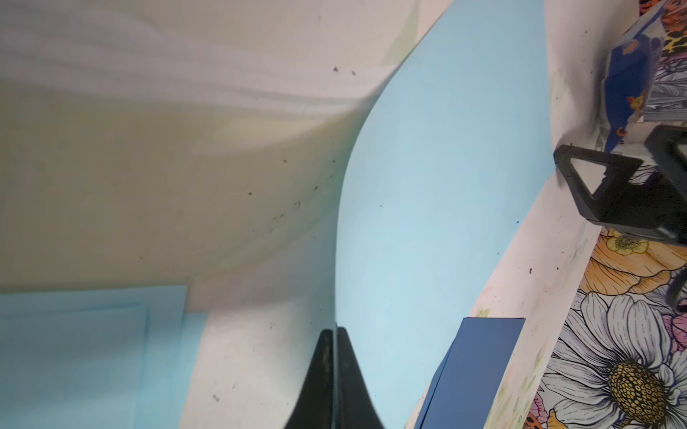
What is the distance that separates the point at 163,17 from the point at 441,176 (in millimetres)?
137

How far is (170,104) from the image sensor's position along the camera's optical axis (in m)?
0.067

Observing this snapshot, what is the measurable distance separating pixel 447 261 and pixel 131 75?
0.185 m

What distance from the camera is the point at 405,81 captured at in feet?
0.366

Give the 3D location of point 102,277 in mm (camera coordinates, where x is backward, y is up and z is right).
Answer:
(-68, -19, -66)

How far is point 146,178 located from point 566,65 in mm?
316

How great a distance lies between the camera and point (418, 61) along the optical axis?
0.113m

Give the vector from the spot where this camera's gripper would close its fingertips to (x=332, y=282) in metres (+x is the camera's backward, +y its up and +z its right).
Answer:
(-0.022, 0.016, -0.002)

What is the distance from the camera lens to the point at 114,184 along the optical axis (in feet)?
0.213

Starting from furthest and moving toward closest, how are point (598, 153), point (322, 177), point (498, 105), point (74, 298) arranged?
point (598, 153), point (498, 105), point (322, 177), point (74, 298)

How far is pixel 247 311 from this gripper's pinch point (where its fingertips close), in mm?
37

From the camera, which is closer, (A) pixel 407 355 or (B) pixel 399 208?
(B) pixel 399 208

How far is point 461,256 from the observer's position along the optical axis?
7.19 inches

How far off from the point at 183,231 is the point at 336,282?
0.229ft

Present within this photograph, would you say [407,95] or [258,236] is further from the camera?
[407,95]

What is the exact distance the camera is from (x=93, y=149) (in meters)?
0.061

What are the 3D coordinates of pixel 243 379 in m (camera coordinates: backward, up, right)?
(-0.103, -0.069, -0.040)

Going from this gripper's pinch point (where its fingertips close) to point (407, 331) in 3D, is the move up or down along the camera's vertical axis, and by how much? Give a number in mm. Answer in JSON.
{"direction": "down", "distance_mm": 29}

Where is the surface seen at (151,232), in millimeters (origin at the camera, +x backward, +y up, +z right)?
(-72, -7, -55)

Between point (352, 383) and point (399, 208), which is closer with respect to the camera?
point (352, 383)

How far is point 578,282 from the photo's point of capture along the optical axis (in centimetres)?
52.4

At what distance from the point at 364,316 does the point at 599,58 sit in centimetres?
36.2

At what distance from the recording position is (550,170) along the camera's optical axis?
10.02 inches

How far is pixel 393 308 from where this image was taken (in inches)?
5.79

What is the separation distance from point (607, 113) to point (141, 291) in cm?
44.7

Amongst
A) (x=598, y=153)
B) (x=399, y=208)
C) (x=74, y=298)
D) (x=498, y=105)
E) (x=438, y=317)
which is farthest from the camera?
(x=598, y=153)

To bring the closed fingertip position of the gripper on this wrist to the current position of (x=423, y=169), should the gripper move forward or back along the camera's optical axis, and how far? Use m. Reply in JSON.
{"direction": "forward", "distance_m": 0.037}
